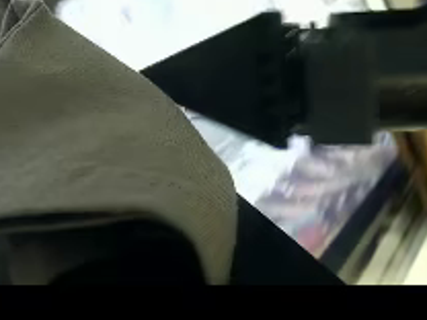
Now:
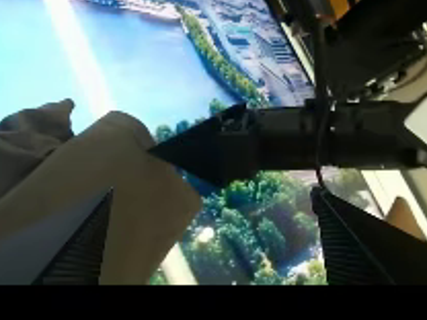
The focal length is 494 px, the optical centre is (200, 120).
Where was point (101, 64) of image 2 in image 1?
out of view
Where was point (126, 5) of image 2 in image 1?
out of view
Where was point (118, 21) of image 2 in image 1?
out of view
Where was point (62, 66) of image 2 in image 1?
out of view
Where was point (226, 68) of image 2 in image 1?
out of view
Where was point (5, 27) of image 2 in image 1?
out of view
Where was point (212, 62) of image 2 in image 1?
out of view
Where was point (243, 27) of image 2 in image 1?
out of view
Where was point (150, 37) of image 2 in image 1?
out of view
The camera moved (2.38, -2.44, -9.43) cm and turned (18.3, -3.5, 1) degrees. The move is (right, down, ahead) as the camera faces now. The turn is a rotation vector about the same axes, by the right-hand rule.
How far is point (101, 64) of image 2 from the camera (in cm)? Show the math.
Same point in image 1: out of view, so can't triangulate
Estimated depth ≈ 56.1 cm
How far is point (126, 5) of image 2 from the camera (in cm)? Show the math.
Same point in image 1: out of view, so can't triangulate
Estimated depth ≈ 64.3 cm
